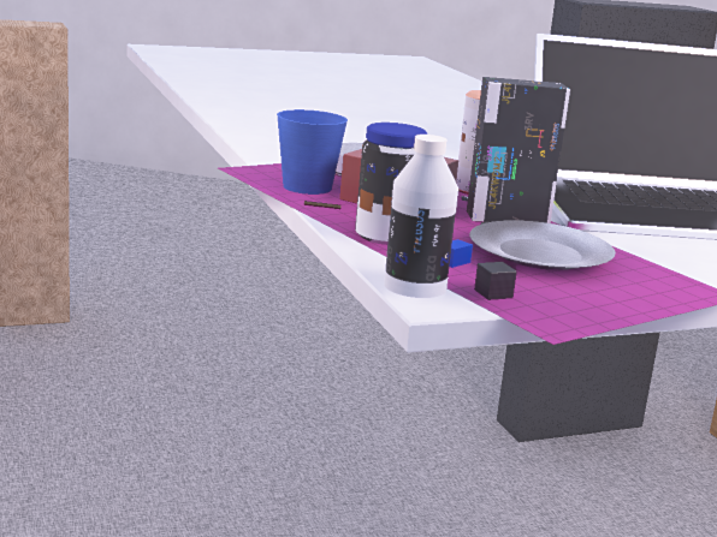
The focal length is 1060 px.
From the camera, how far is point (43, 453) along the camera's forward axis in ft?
7.87

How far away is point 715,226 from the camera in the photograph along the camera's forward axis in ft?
4.33

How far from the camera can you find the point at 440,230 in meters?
1.01

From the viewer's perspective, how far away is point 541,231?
123.8cm

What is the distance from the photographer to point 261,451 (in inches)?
97.54

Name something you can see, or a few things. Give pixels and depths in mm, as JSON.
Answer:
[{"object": "laptop", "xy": [662, 142], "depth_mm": 1516}, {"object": "plate", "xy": [541, 244], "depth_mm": 1210}, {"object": "bottle", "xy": [421, 222], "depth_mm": 999}, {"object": "cube", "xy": [495, 280], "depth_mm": 1028}]

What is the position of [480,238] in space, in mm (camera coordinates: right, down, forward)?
(137, -34, 1182)

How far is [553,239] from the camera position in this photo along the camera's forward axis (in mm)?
1225

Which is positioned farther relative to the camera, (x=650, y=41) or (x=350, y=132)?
(x=650, y=41)

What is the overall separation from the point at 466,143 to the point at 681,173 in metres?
0.35

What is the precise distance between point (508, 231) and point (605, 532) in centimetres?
124.7

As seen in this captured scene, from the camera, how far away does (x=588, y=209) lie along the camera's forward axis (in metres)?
1.34

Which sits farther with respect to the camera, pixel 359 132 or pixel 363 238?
pixel 359 132

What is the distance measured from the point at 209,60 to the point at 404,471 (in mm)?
1018

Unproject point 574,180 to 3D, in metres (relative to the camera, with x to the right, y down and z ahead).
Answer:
(0.306, -0.125, 1.483)

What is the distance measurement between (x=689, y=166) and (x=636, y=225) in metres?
0.28

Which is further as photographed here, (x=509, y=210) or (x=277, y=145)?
(x=277, y=145)

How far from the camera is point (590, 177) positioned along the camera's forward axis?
150.2cm
